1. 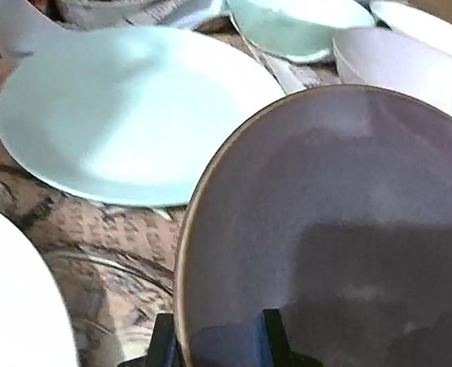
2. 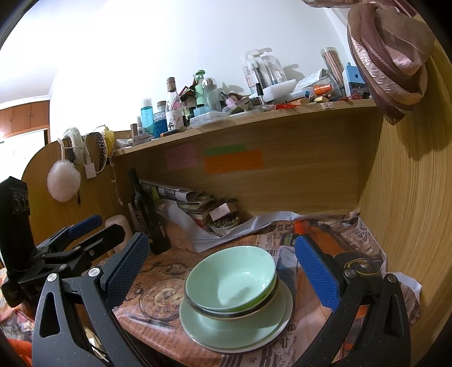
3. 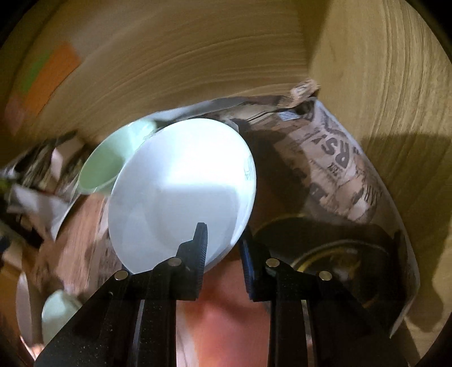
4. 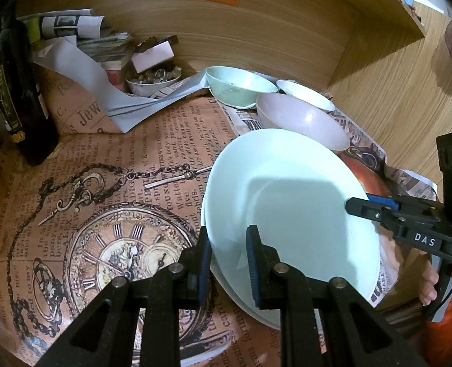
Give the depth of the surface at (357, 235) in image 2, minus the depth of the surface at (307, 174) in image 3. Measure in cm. 20.9
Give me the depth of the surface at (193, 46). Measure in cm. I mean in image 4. 32.5
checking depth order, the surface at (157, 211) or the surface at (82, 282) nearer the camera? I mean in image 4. surface at (82, 282)
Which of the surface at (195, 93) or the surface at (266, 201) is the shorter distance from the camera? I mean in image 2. surface at (195, 93)
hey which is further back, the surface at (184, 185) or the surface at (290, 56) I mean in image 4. surface at (290, 56)
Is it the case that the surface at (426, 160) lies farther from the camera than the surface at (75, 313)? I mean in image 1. yep
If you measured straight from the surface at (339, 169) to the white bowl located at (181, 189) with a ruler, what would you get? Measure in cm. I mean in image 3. 17.8
